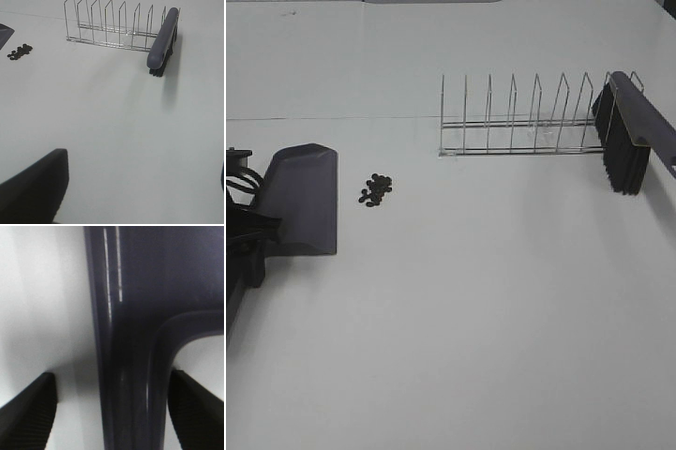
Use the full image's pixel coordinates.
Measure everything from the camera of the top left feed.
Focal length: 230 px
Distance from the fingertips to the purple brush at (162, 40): 369mm.
